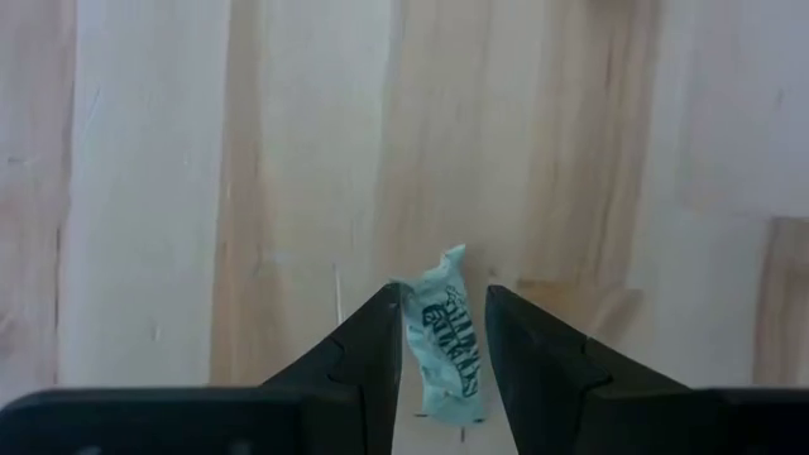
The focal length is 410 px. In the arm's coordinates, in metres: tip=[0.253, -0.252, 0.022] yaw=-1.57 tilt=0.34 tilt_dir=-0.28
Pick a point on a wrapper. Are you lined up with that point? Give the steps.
Wrapper: pixel (445, 340)
Going straight down, the gripper lands at: (442, 299)
Gap right in the image ≈ 0.001 m
Gap up in the image ≈ -0.011 m
Image right, in the arm's axes = (cos(yaw), sin(yaw)) = (cos(-1.57), sin(-1.57)) = (0.001, -1.000)
Image up, in the arm's axes = (-sin(yaw), cos(yaw)) = (1.000, 0.001)
Move = gap right * image right + gap up * image up = 0.001 * (0.001, -1.000) + (-0.011) * (1.000, 0.001) = (-0.011, -0.001) m
Goal = tip + move = (0.253, -0.252) + (-0.011, -0.001) = (0.242, -0.253) m
Length of the move = sqrt((-0.011)^2 + (-0.001)^2) = 0.011 m
Lined up (within 0.02 m)? 0.011 < 0.02, so yes
